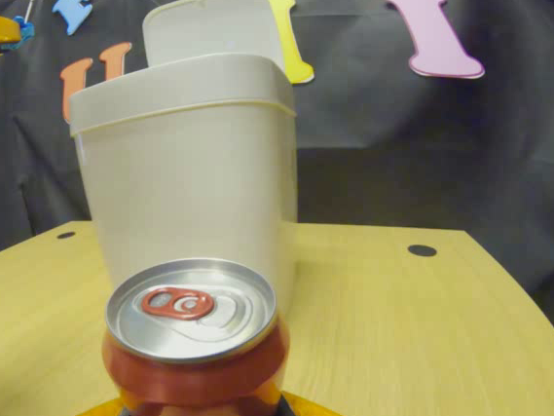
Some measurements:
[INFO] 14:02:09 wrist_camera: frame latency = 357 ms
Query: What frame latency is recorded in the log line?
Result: 357 ms
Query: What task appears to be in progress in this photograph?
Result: A gripper appears to be holding or moving a drink can in front of a pale bin.
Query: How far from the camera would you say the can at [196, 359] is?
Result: About 7.3 cm.
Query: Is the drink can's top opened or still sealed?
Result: It appears to be sealed.
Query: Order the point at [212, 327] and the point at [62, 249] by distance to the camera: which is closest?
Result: The point at [212, 327].
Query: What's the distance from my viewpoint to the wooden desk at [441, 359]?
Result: About 24.9 cm.
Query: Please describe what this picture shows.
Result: A red drink can with a silver top is in the foreground, in front of a pale plastic container on a light wooden table, with a dark backdrop decorated with colourful cut-out shapes.
